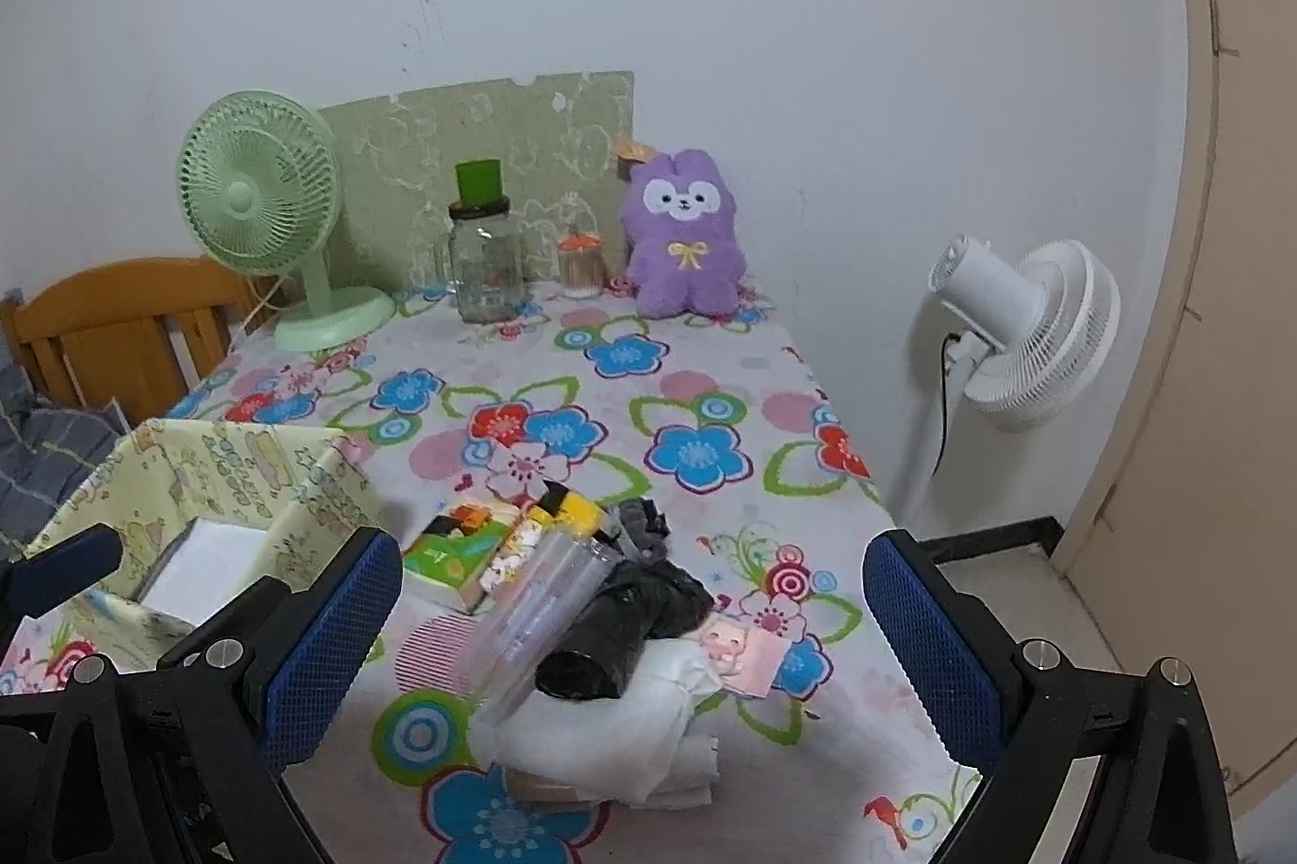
Which way would a fan aimed from the small pink card at pixel 745,652 at the green tissue pack push the air, right or left as seen by the camera? Left
Standing equally far from each, which of the purple plush rabbit or the small pink card at pixel 745,652 would call for the shorter focal length to fill the shot? The purple plush rabbit
Which would hide a larger part of the camera image when carried close to the lens, the small pink card at pixel 745,652 or the purple plush rabbit? The purple plush rabbit
If a background remover erased everything farther away than the nearer of the white floor fan and the small pink card at pixel 745,652, would the white floor fan survive? No
If this photo were flipped vertically, top to bottom, would the white floor fan be on the right or left side of the small pink card at pixel 745,652? Right
Judging sizes from this photo as if everything were the same distance away, would you underestimate or overestimate the size of the white floor fan relative to the green tissue pack? Underestimate
